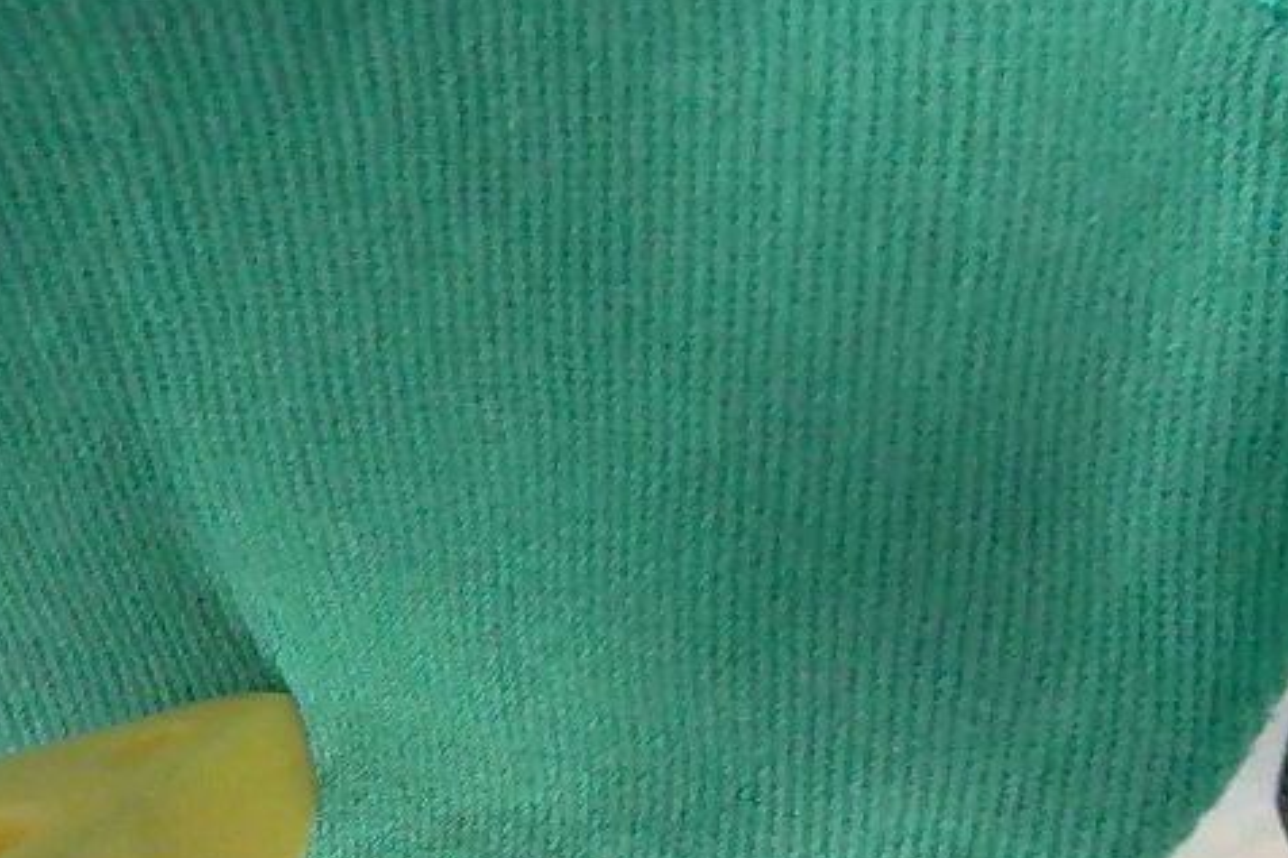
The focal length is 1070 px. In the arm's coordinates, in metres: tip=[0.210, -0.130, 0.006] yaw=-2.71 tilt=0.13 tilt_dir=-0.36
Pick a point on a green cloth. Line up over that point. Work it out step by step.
Green cloth: pixel (753, 263)
Spot straight below the gripper: (811, 746)
Gap right in the image ≈ -0.004 m
Gap up in the image ≈ 0.044 m
Image right, in the arm's axes = (cos(yaw), sin(yaw)) = (cos(-2.71), sin(-2.71)) = (-0.908, -0.418)
Image up, in the arm's axes = (-sin(yaw), cos(yaw)) = (0.418, -0.908)
Move = gap right * image right + gap up * image up = -0.004 * (-0.908, -0.418) + 0.044 * (0.418, -0.908) = (0.022, -0.038) m
New position = tip + move = (0.210, -0.130) + (0.022, -0.038) = (0.232, -0.168) m
Length of the move = sqrt(0.022^2 + (-0.038)^2) = 0.044 m
Already lined up (within 0.02 m)? 0.044 >= 0.02, so no
